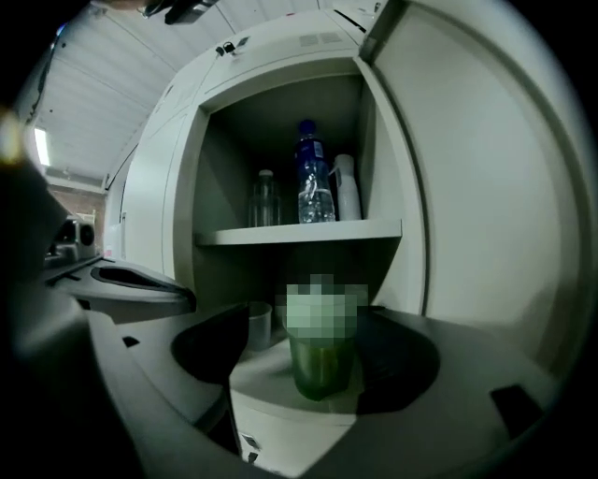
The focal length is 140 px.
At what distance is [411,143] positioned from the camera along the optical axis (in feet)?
0.275

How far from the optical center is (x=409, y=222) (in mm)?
84

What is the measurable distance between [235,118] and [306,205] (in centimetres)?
23.5

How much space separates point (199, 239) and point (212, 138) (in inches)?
7.75

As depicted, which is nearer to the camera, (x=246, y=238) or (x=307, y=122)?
(x=246, y=238)

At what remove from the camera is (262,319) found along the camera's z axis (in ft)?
0.678

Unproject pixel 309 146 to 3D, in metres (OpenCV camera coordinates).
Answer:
(0.017, -0.161, 0.221)

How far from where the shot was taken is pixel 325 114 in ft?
0.746

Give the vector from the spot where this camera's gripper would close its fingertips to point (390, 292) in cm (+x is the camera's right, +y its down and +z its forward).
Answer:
(12.9, 2.0, 5.9)

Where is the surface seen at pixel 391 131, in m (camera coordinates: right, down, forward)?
(0.074, -0.086, 0.085)

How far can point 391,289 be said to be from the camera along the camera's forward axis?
159 millimetres

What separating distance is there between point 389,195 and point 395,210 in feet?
0.085

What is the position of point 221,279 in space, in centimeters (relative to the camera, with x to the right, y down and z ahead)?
(-15.2, 8.0, 25.0)

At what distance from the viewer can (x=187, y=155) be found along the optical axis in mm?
150

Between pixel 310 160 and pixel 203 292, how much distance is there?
29.2cm

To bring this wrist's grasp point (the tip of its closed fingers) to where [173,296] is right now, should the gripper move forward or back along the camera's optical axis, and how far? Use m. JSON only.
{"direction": "back", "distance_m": 0.030}

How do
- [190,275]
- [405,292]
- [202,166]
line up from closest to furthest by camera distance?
[405,292], [190,275], [202,166]

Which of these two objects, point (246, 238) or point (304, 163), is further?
point (304, 163)

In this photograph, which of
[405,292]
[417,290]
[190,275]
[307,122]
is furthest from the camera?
[307,122]

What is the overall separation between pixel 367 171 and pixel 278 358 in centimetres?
36.4

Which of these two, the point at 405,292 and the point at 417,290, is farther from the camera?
the point at 405,292

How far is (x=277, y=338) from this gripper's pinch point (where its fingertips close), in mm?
205

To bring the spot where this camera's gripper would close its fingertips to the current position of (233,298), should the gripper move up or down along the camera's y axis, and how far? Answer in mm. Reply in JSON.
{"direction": "down", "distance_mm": 78}

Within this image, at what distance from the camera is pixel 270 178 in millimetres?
353

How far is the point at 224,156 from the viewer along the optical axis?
0.839 ft

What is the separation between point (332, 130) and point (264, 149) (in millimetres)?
172

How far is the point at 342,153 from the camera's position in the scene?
0.348m
